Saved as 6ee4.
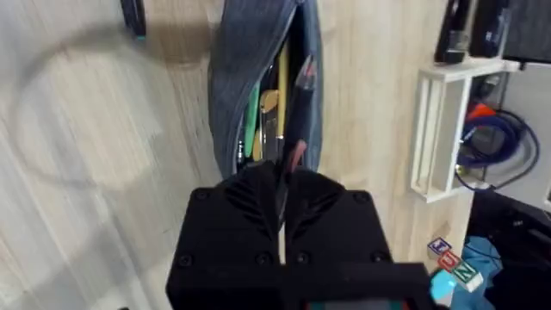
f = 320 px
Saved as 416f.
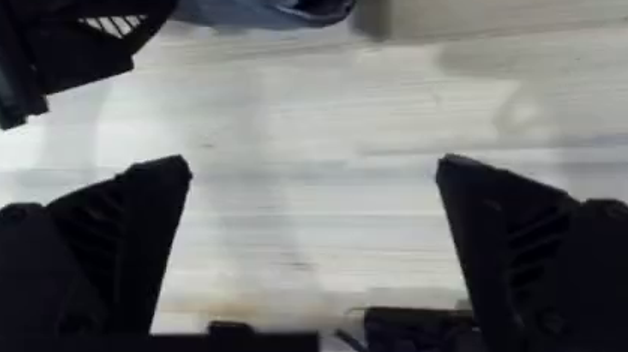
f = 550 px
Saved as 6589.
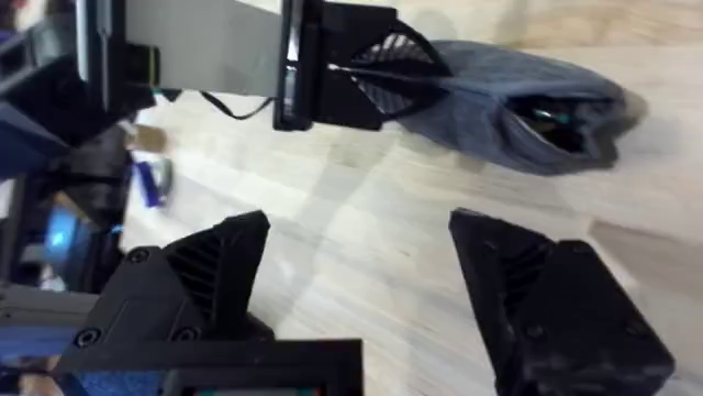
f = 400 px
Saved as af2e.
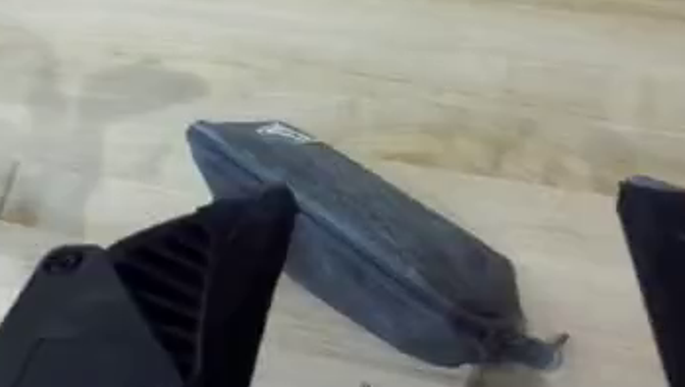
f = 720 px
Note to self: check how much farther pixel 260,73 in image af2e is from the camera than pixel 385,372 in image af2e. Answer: 3.9 inches
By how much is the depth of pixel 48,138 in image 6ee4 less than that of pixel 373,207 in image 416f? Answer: 7.7 inches
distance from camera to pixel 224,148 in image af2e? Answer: 16.9 inches
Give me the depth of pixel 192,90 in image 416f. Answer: 18.3 inches
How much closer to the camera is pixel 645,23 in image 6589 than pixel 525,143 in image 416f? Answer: 4.7 inches
